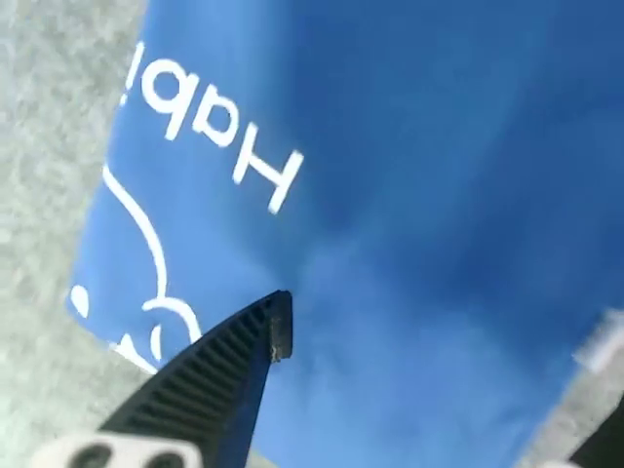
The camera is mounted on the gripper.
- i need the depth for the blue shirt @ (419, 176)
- Around 11.7 cm.
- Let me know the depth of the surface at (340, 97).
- Maybe 12.1 cm.
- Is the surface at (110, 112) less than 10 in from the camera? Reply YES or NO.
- YES.
